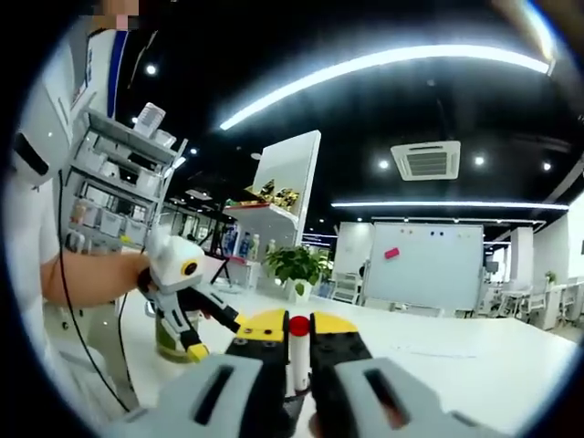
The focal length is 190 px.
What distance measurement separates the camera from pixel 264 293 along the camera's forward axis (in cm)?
105.3

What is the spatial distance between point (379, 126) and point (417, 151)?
695 mm

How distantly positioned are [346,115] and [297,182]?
154.7cm

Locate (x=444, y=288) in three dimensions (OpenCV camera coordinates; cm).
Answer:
(97.4, 48.1, 98.4)

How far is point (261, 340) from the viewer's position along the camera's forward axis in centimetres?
6.7

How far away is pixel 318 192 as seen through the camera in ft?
15.15

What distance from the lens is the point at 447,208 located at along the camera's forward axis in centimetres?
366.2

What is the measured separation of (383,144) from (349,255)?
3.36m

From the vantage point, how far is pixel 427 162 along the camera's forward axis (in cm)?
211.0

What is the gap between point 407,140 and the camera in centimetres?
240.6

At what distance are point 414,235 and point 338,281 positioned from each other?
271.9 cm

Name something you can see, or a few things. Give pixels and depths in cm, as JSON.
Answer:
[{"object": "potted plant", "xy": [297, 265], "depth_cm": 97.0}, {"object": "whiteboard", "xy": [425, 265], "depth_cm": 111.6}]

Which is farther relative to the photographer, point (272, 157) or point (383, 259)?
point (272, 157)

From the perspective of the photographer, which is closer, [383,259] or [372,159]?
[383,259]

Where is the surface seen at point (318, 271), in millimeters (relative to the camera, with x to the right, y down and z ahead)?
(89, 288, 1019)

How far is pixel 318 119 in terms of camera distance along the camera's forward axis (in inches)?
99.54

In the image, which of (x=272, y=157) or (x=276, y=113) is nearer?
(x=272, y=157)

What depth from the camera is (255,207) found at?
1.26 meters
